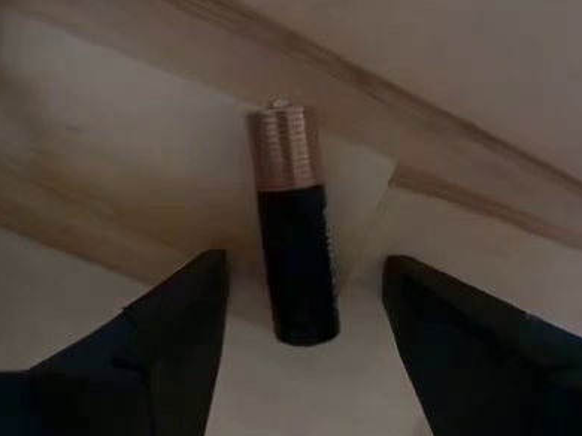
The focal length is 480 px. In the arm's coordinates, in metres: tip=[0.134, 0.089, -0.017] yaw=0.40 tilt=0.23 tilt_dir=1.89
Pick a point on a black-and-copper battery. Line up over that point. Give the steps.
Black-and-copper battery: at (284, 136)
Spot straight below the gripper: (304, 272)
Gap right in the picture: about -0.005 m
Gap up in the picture: about 0.031 m
Picture right, in the arm's axes = (cos(yaw), sin(yaw)) = (cos(0.40), sin(0.40)) = (0.921, 0.389)
Picture up, in the arm's axes = (-sin(yaw), cos(yaw)) = (-0.389, 0.921)
Move = gap right * picture right + gap up * picture up = -0.005 * (0.921, 0.389) + 0.031 * (-0.389, 0.921) = (-0.017, 0.027) m
Target = tip + move = (0.134, 0.089) + (-0.017, 0.027) = (0.117, 0.116) m
Length of the move = sqrt((-0.017)^2 + 0.027^2) = 0.032 m
Lined up already (within 0.02 m)? 0.032 >= 0.02, so no
